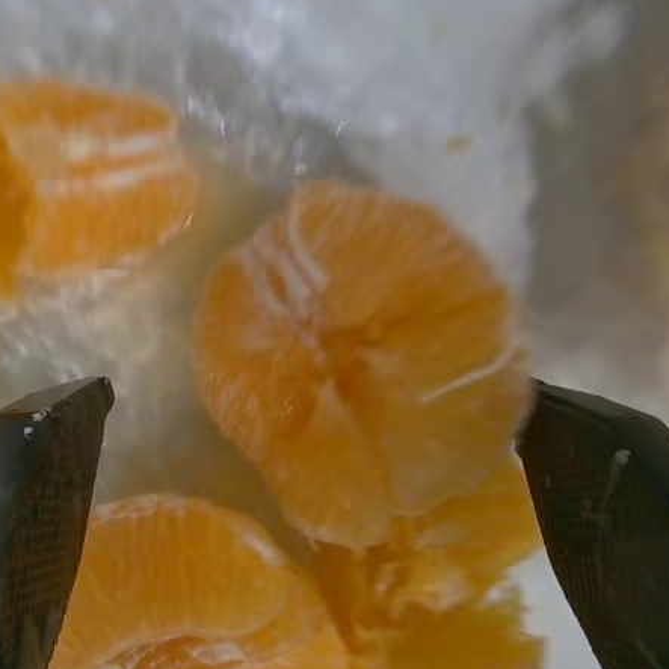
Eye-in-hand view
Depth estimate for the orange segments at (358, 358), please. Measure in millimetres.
The z-distance from the camera to the orange segments at (358, 358) is 96 mm.
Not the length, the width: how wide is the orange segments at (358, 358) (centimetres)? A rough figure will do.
Edge to edge, the orange segments at (358, 358) spans 5 cm.
